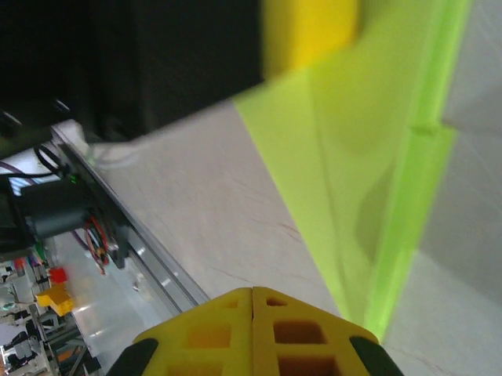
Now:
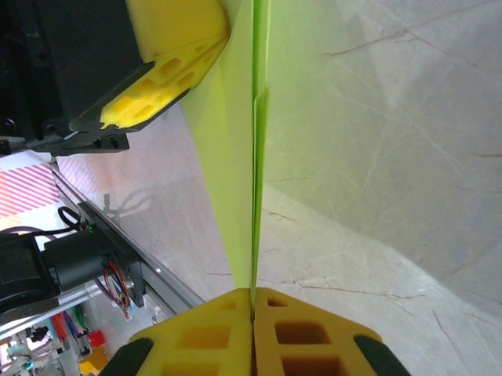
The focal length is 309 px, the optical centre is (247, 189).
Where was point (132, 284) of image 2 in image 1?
[115, 247]
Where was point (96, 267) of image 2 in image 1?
[75, 220]
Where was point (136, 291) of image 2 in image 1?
[119, 253]
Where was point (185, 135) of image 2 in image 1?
[220, 128]
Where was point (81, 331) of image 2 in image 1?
[40, 262]
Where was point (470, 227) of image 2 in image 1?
out of view
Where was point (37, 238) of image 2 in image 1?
[12, 180]
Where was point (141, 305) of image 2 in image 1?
[122, 266]
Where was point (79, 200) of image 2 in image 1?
[59, 141]
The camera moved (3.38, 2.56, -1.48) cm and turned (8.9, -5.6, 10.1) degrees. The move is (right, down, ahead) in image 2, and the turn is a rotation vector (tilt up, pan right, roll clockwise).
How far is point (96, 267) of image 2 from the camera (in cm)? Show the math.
Match in image 1: (75, 220)
Lens distortion: small
Without the rotation = (75, 220) rotated by (-8.9, 5.6, -10.1) degrees = (119, 294)
Parallax in y = 294 - 267 = 27 px
Pixels from centre = 294 - 189 = 105 px
Depth = (focal length × move down - pixels from centre × move ahead) / parallax = (309 × 2.56 - 105 × (-1.48)) / 27 = (791.04 - (-155.4)) / 27 = 946.44 / 27 = 35.1 cm
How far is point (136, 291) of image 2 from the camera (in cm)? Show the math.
Match in image 1: (119, 253)
Lens distortion: small
Without the rotation = (119, 253) rotated by (-8.9, 5.6, -10.1) degrees = (165, 321)
Parallax in y = 321 - 291 = 30 px
Pixels from centre = 321 - 189 = 132 px
Depth = (focal length × move down - pixels from centre × move ahead) / parallax = (309 × 2.56 - 132 × (-1.48)) / 30 = (791.04 - (-195.36)) / 30 = 986.4 / 30 = 32.9 cm
